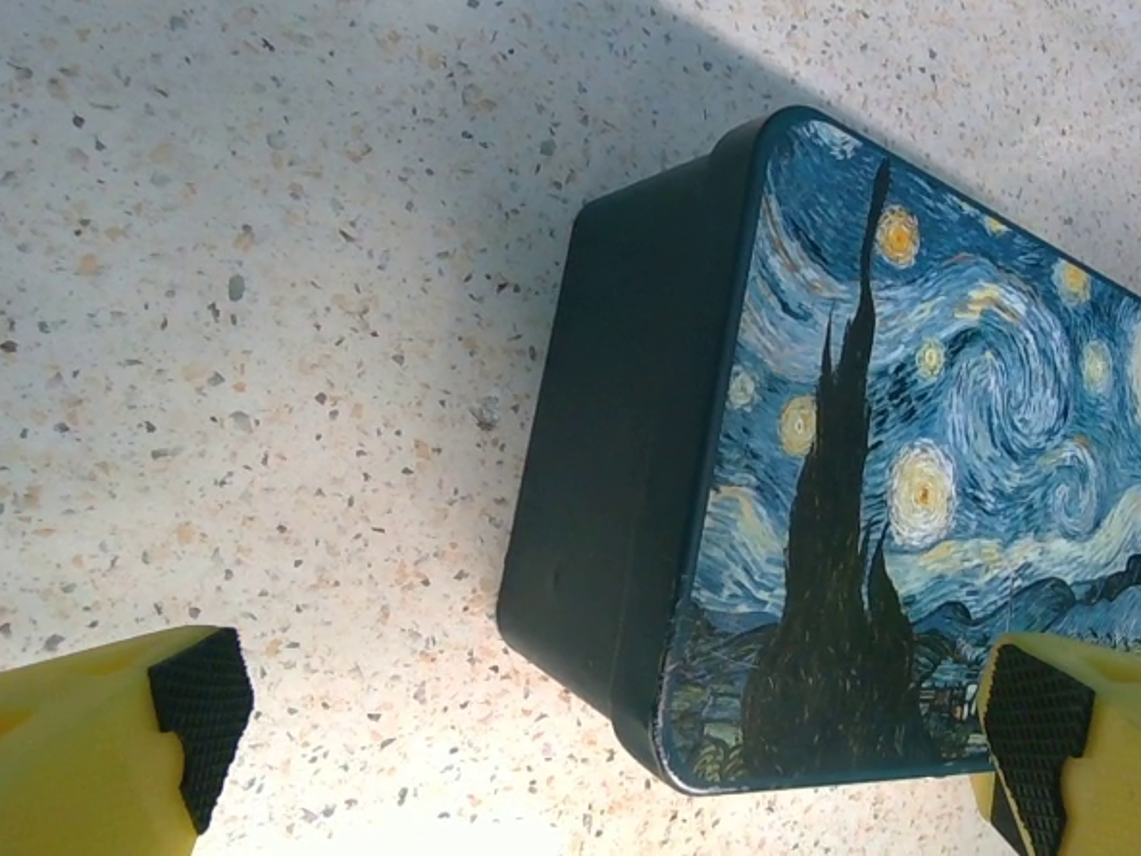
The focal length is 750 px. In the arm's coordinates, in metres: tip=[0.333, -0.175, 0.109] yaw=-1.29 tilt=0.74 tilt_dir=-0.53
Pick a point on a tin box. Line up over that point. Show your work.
Tin box: at (887, 491)
Going straight down, the gripper lands at: (383, 542)
Gap right in the picture ≈ 0.082 m
Gap up in the picture ≈ 0.015 m
Picture right, in the arm's axes = (cos(yaw), sin(yaw)) = (cos(-1.29), sin(-1.29)) = (0.277, -0.961)
Picture up, in the arm's axes = (-sin(yaw), cos(yaw)) = (0.961, 0.277)
Move = gap right · picture right + gap up · picture up = 0.082 · (0.277, -0.961) + 0.015 · (0.961, 0.277) = (0.037, -0.075) m
Target = tip + move = (0.333, -0.175) + (0.037, -0.075) = (0.370, -0.250) m
Distance to move = √(0.037² + (-0.075)²) = 0.084 m
Lined up to begin with (within 0.02 m)? 0.084 ≥ 0.02, so no
